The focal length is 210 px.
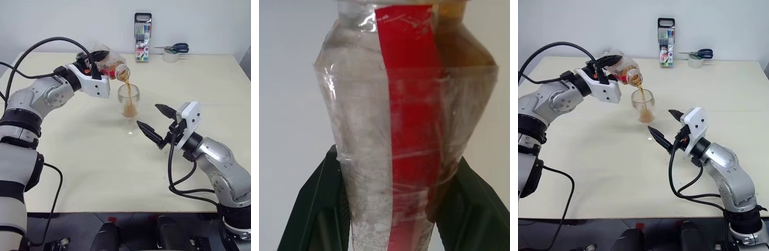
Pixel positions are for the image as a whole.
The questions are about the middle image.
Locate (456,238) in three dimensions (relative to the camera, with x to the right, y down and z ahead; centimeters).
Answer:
(2.3, 3.6, 6.7)

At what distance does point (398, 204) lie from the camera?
0.227 feet

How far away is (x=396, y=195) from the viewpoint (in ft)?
0.223

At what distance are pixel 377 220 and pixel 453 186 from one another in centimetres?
2.9

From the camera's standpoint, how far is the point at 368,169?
0.066m

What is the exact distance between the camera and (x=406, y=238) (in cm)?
7.6

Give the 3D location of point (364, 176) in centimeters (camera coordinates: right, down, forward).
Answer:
(-0.7, 1.7, 6.7)

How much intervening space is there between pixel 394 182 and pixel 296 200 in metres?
0.031

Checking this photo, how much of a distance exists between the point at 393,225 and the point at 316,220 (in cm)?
2.8

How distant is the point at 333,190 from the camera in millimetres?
63

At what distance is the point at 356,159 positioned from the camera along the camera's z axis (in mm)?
67

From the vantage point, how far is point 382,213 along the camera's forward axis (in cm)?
7.1

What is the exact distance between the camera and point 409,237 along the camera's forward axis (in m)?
0.076

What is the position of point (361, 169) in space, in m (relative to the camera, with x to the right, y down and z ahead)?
(-0.007, 0.014, 0.067)

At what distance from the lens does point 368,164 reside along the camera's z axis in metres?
0.066

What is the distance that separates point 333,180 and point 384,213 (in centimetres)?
2.1

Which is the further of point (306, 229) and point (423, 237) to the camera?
point (423, 237)

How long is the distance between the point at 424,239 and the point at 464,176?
3.1 cm
